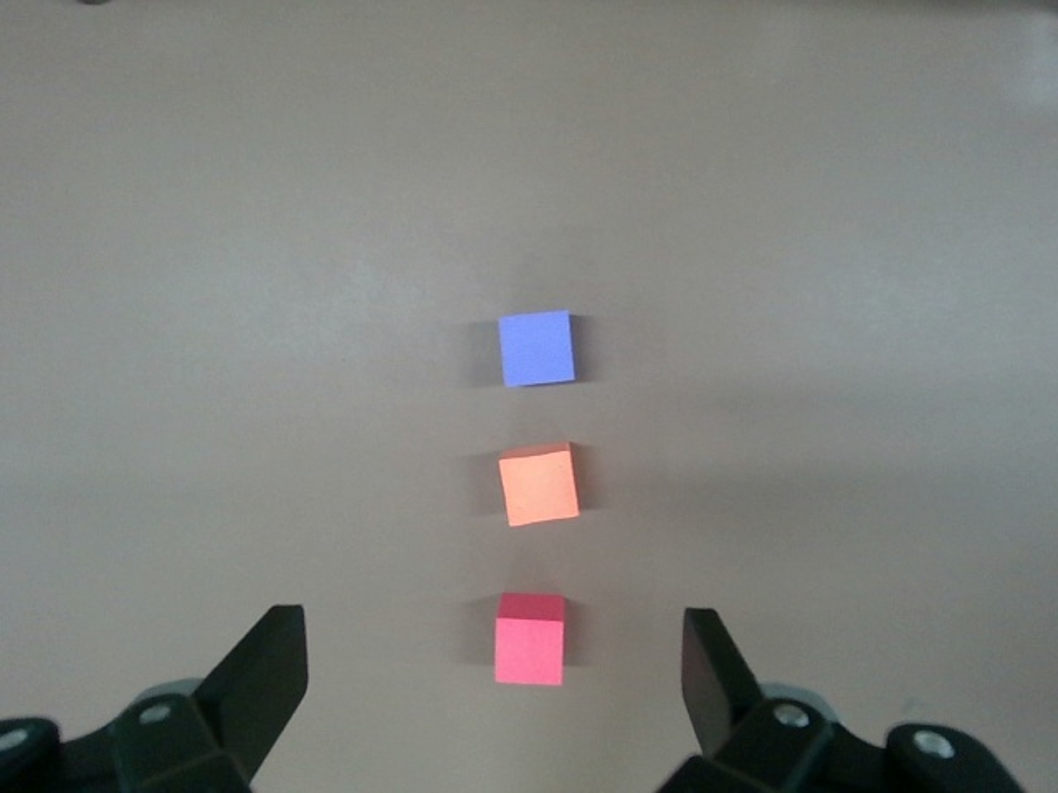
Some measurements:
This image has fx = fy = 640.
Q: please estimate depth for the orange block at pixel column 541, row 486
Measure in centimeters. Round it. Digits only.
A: 54
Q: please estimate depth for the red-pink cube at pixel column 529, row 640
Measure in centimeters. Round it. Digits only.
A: 58
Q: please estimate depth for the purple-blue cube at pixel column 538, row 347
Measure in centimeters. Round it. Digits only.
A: 55
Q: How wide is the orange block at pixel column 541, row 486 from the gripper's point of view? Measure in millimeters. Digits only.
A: 62
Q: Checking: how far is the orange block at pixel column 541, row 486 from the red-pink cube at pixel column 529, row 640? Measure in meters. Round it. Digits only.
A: 0.15
